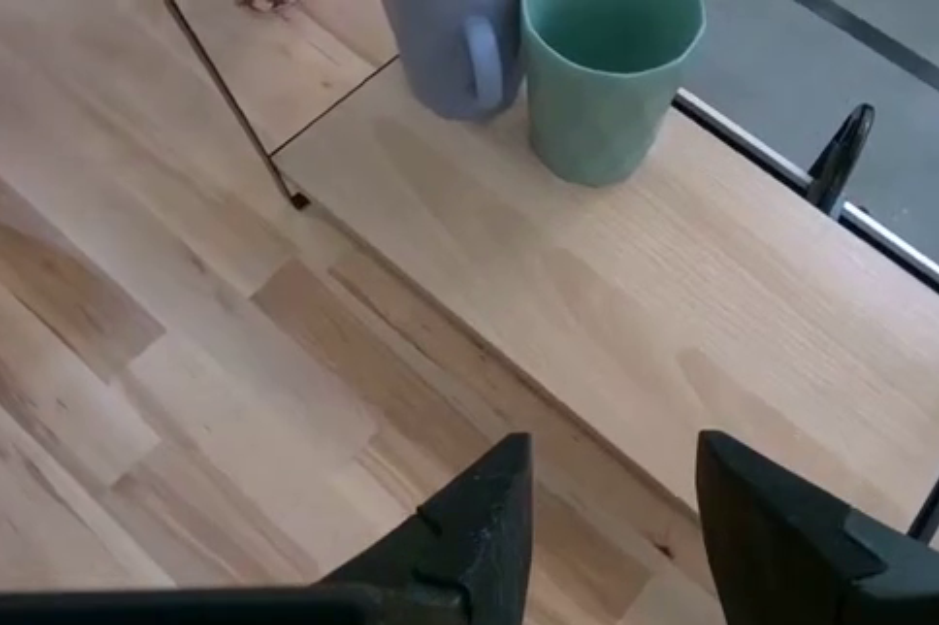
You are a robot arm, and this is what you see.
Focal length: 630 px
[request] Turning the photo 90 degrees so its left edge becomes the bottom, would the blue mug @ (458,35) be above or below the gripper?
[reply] Below.
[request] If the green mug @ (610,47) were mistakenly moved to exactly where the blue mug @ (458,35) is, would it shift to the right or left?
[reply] Left.
